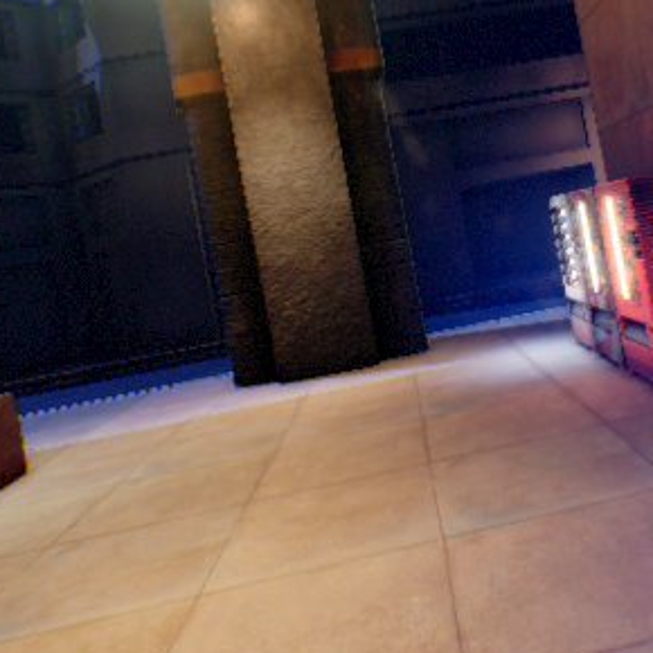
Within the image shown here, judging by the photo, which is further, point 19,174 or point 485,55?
point 19,174

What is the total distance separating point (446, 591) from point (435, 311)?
1632cm

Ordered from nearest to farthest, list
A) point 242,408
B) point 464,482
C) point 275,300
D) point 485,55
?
1. point 464,482
2. point 242,408
3. point 275,300
4. point 485,55

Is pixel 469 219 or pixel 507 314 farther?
pixel 469 219

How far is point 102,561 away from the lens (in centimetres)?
583

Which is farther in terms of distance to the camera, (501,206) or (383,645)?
(501,206)

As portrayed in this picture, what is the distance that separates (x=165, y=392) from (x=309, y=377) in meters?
2.99

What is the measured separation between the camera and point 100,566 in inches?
226

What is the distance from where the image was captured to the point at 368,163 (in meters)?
11.3

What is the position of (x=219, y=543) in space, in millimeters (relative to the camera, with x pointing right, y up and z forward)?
(-673, -1460, 5567)

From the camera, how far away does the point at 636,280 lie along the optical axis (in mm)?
6857

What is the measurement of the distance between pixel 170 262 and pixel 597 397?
1781 centimetres

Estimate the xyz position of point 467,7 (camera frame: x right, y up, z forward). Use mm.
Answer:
(4342, 9985, 21031)

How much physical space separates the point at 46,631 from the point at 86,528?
6.05ft

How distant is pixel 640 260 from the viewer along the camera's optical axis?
6290 millimetres

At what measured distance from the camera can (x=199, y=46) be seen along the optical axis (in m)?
11.2

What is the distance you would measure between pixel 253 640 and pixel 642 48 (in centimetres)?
661

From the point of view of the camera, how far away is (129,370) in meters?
21.4

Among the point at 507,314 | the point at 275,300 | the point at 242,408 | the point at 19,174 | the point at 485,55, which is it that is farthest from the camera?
the point at 19,174

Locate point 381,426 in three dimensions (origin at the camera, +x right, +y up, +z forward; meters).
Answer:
(0.62, -0.98, 7.64)

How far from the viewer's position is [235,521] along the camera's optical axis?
19.5 ft

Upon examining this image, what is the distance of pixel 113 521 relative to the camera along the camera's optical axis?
6.71 metres

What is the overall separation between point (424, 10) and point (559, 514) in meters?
20.0
